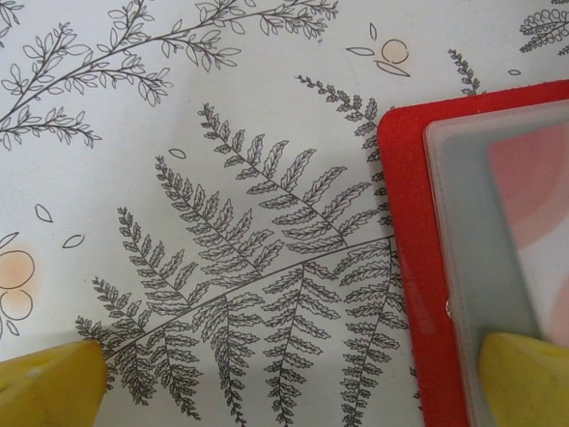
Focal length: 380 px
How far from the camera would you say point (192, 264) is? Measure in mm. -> About 105 millimetres.
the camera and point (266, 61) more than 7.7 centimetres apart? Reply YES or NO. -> YES
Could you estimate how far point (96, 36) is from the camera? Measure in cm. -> Point (96, 36) sits about 11.2 centimetres away.
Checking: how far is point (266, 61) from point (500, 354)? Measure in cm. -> They're about 9.6 centimetres apart.
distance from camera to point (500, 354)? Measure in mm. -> It's about 85 millimetres away.
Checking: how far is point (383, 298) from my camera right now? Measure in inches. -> The camera is 4.0 inches from point (383, 298).
